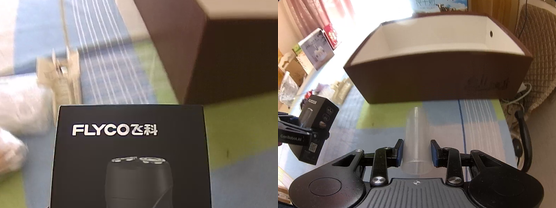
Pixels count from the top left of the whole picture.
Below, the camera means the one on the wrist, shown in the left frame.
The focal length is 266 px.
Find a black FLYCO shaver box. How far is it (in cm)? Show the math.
Pixel: (132, 172)
Opposite edges: (51, 193), (209, 192)
Apparent size = sqrt((209 - 51)^2 + (193 - 192)^2) = 158 px
Physical size ≈ 7.4 cm
Depth = focal length * physical size / apparent size = 266 * 7.4 / 158 = 12.5 cm
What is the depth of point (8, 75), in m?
0.290
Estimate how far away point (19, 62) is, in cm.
29.8
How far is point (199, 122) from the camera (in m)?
0.130
